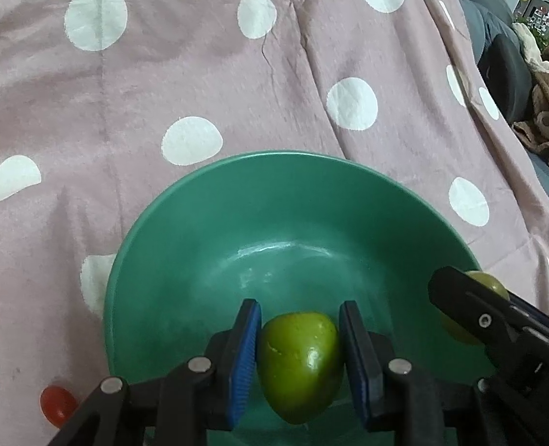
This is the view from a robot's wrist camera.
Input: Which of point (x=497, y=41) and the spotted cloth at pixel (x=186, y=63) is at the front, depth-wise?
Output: spotted cloth at pixel (x=186, y=63)
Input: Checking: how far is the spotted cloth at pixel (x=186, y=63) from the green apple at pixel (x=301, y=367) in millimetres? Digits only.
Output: 322
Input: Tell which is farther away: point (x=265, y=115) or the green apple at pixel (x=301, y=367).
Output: point (x=265, y=115)
